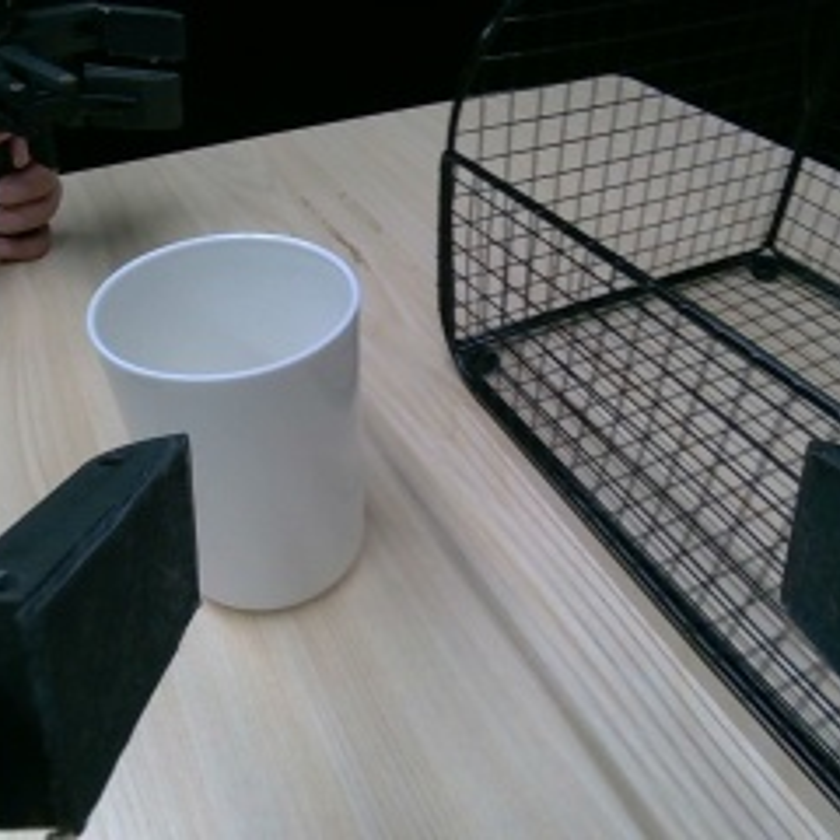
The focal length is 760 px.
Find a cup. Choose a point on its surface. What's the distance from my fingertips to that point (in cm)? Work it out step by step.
Where the fingertips would meet: pixel (475, 464), depth ≈ 11.2 cm
Cup: pixel (222, 320), depth ≈ 24.7 cm
Ahead = object depth - fingertip depth = 24.7 - 11.2 = 13.5 cm
Right of the fingertips ≈ -7.1 cm
Down from the fingertips ≈ -3.9 cm
Total distance = sqrt(ahead^2 + right^2 + down^2) = sqrt(13.5^2 + (-7.1)^2 + (-3.9)^2) = 15.7 cm
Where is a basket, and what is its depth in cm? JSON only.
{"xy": [799, 222], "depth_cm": 41.7}
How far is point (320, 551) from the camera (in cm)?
23.9
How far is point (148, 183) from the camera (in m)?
0.496
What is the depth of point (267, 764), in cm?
21.3
